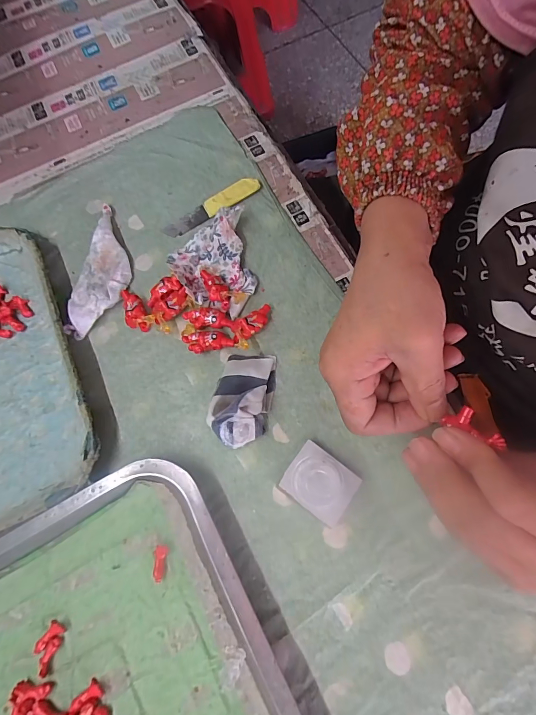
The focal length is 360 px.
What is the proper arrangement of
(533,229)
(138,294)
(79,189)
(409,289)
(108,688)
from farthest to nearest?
1. (79,189)
2. (138,294)
3. (108,688)
4. (533,229)
5. (409,289)

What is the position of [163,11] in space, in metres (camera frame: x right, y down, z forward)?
(-0.129, -0.430, 0.432)

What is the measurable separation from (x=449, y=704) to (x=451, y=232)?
34.3 centimetres

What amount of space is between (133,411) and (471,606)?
0.288m

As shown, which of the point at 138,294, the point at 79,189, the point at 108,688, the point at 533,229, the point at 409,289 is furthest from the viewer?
the point at 79,189

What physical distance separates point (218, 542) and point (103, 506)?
0.300 ft

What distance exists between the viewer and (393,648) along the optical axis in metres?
0.254

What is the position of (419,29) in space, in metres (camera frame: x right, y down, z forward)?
(0.110, -0.238, 0.242)

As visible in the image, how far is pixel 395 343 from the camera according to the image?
0.639 ft

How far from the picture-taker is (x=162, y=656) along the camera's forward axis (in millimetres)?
268

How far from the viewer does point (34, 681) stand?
0.886 feet

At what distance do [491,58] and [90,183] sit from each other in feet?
1.213

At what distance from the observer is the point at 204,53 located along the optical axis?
41.1cm

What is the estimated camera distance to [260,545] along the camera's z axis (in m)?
0.280

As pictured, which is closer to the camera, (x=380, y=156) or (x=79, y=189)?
(x=380, y=156)

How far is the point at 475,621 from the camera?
25.2 centimetres

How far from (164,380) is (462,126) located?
308mm

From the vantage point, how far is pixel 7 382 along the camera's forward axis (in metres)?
0.330

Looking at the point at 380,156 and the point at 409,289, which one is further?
the point at 380,156

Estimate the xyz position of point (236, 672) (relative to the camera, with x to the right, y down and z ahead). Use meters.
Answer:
(-0.019, 0.207, 0.259)

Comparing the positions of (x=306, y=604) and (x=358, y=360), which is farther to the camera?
(x=306, y=604)

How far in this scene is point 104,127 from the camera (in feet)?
1.315

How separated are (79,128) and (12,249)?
161 mm
